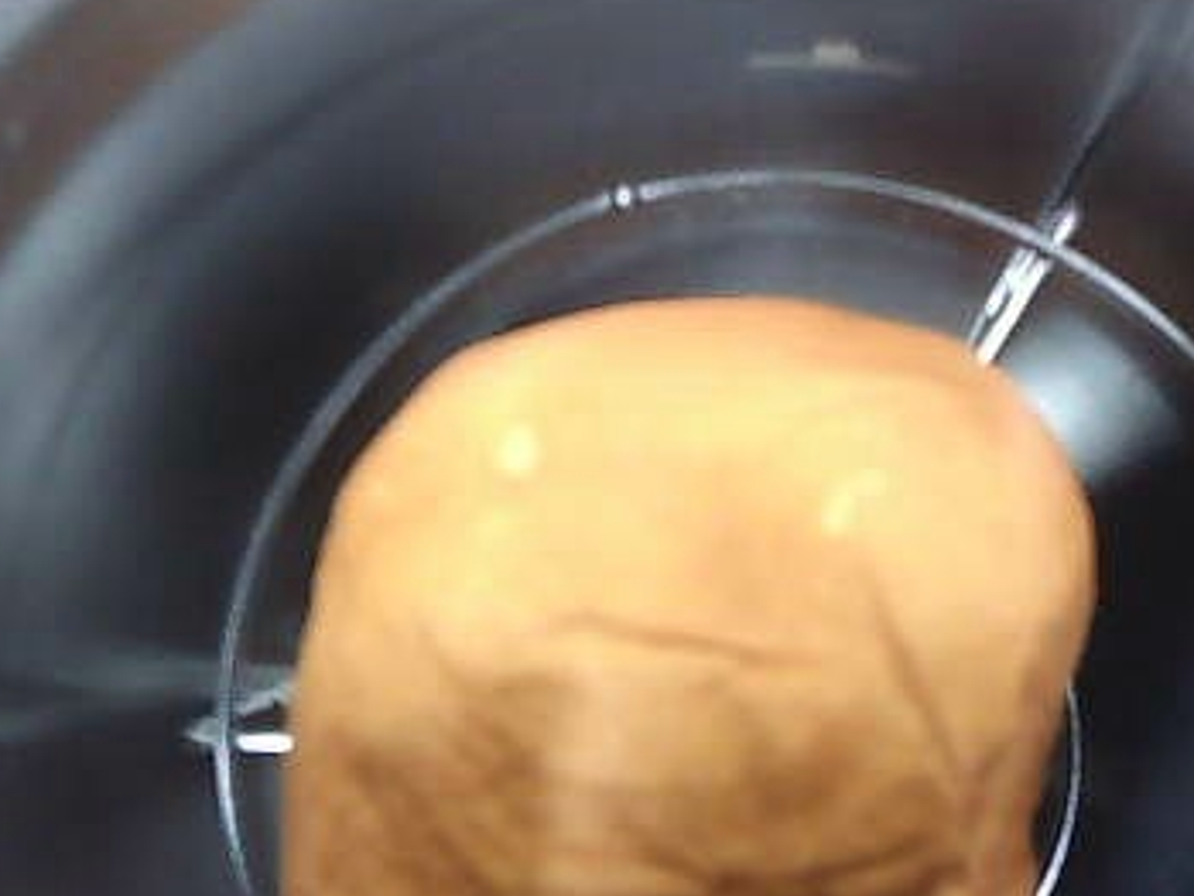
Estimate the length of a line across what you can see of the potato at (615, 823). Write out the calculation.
Physical size ≈ 3.8 cm
Edges: (282, 811), (1030, 840)
Size in pixels = √((1030 - 282)² + (840 - 811)²) = 749 px
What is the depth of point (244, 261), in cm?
12.3
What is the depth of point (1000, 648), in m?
0.075
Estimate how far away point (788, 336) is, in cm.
8.2
